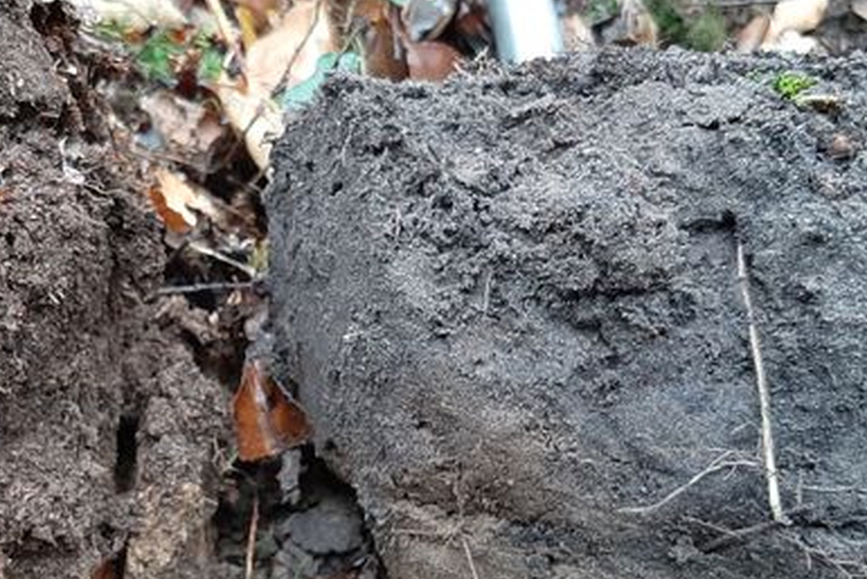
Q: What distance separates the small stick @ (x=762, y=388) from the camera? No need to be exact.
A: about 45 cm
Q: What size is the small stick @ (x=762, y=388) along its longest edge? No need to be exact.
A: about 7 cm
